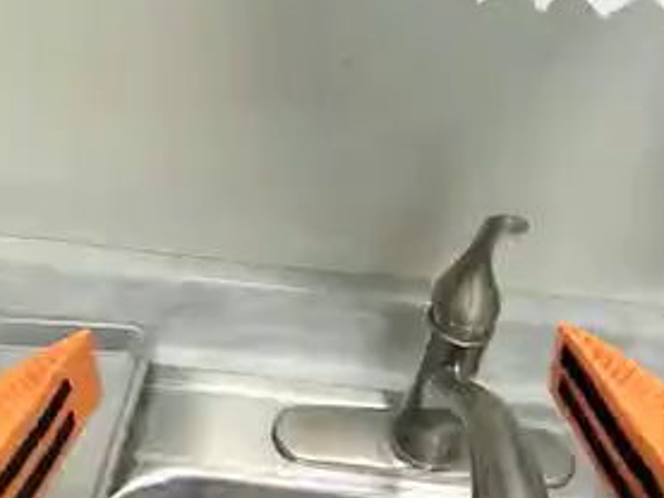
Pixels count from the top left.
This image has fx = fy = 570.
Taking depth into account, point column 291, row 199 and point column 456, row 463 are 263 mm apart.
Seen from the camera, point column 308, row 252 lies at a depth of 535 mm.
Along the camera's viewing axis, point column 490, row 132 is 445 mm out.
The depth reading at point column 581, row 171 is 463 mm.
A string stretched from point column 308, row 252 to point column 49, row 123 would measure 245 mm.
